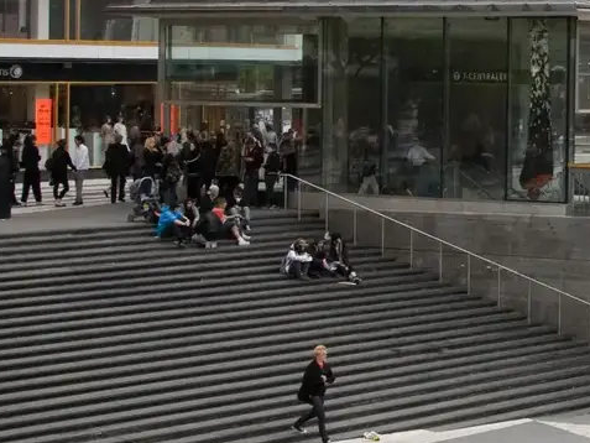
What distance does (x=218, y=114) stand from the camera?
3864 cm

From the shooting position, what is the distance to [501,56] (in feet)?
117

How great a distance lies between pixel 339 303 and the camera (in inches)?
1285

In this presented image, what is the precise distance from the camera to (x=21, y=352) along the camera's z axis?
2754 cm

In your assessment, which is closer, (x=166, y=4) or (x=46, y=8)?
(x=166, y=4)

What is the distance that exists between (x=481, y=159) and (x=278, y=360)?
819 cm

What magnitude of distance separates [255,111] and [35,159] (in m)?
4.86

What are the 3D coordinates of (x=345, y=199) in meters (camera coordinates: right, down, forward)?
(1.02, -0.43, 36.63)

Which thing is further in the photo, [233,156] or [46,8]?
[46,8]

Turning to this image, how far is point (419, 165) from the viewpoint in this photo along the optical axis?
36.5 m

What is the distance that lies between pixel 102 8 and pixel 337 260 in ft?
57.9

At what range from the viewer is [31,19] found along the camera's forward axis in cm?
4781

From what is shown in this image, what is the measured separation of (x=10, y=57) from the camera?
4692cm

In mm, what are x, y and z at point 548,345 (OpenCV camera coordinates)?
(4662, 2287, 33676)

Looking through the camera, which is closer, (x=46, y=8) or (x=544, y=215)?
(x=544, y=215)

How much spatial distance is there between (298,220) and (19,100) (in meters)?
14.0

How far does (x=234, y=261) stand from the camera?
33.3 m

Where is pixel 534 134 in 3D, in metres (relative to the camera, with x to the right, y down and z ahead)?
(4.62, -1.68, 35.29)

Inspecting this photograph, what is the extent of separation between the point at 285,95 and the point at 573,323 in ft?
25.0

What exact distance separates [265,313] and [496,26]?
8.14 metres

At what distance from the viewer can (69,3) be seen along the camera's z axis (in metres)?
48.5
